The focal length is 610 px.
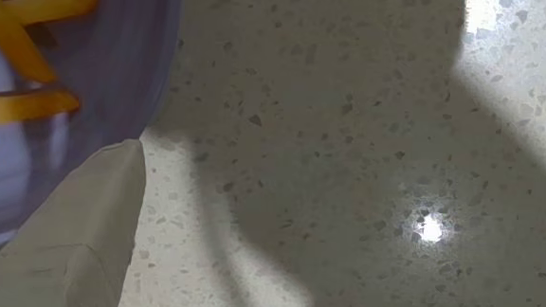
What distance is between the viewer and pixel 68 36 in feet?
0.64

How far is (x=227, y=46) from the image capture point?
196 millimetres

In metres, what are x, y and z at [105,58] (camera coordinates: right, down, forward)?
(-0.051, -0.029, 0.192)

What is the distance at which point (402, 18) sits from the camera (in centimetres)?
18.8

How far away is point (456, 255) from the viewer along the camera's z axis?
22.2 cm

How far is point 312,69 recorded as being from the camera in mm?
197

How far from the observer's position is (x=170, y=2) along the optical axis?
17.2cm

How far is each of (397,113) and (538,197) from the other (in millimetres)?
60

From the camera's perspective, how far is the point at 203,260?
9.17 inches

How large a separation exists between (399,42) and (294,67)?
0.03m

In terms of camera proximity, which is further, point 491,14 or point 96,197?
point 491,14

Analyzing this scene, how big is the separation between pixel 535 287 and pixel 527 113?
7.2 cm

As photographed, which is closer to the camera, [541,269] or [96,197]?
[96,197]

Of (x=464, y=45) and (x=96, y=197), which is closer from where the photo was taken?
(x=96, y=197)

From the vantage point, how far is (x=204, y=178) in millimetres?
217

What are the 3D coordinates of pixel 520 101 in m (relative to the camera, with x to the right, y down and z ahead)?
(0.079, -0.016, 0.195)

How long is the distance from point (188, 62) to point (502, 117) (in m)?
0.10

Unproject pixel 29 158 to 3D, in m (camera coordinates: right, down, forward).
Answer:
(-0.081, 0.002, 0.208)

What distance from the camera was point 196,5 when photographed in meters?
0.19

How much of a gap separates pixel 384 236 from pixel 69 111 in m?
0.12

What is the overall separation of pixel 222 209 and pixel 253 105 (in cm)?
4.2
